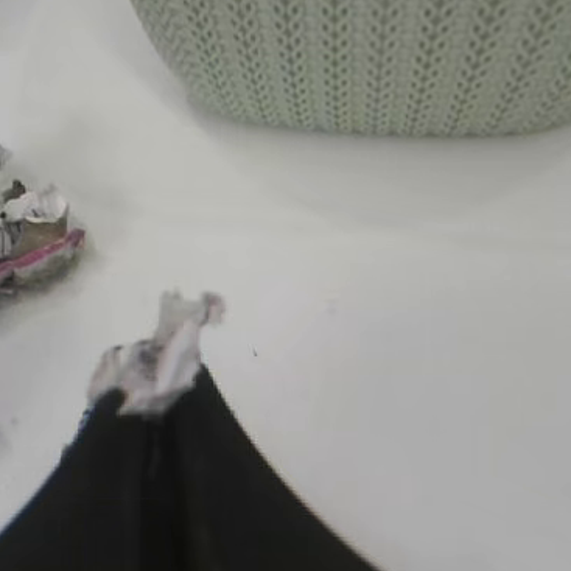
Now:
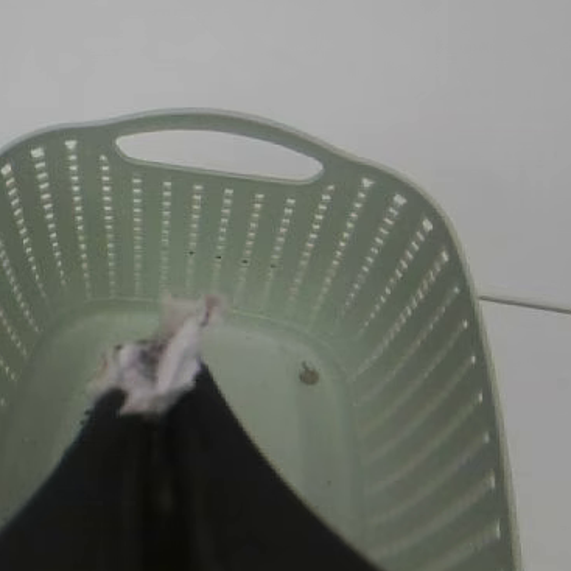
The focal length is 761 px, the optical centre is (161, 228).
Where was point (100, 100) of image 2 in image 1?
out of view
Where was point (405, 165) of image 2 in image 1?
out of view
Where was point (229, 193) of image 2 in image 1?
out of view
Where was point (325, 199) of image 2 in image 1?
out of view
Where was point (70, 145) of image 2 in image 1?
out of view
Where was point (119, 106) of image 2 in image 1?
out of view
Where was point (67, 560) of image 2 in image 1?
on the gripper
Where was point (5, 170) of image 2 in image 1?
out of view
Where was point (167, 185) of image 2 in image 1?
out of view
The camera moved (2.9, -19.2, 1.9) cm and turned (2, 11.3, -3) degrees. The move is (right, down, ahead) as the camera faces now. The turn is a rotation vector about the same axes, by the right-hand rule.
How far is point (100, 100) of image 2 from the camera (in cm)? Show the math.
Match in image 1: out of view, so can't triangulate
Depth by eye ≈ 38.4 cm
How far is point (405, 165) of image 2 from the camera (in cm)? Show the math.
Match in image 1: out of view, so can't triangulate
Depth by eye ≈ 36.2 cm
